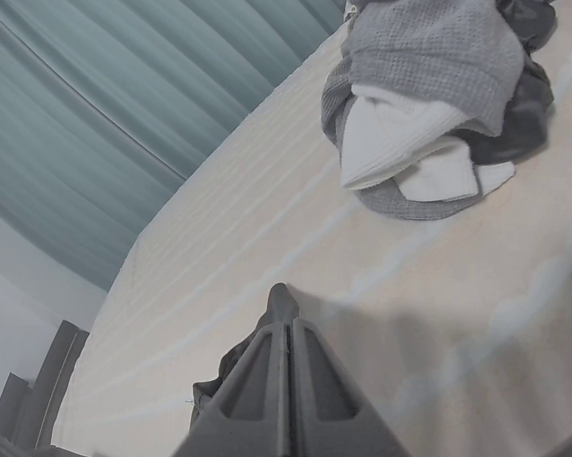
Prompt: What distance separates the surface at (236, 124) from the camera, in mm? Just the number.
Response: 1321

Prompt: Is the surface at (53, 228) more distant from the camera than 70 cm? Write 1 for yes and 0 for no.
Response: 1

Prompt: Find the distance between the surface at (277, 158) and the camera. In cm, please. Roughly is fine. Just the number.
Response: 44

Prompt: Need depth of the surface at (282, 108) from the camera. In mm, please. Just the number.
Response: 650

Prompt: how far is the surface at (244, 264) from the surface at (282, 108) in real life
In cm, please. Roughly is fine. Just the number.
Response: 51

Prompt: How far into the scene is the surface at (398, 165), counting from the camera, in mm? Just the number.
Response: 142

